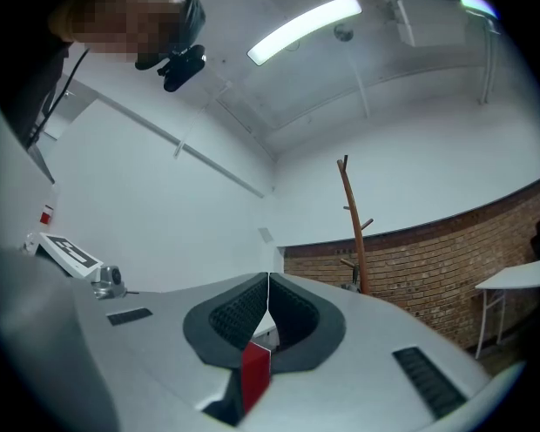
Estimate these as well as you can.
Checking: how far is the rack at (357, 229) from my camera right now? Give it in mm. About 517 millimeters
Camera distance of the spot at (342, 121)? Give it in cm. About 157.9 centimeters
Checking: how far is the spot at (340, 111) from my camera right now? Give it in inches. About 56.7 inches
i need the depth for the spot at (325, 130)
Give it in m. About 1.778 meters
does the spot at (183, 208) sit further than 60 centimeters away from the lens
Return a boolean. True
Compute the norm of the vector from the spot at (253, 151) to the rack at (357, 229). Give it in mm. About 1882 millimeters
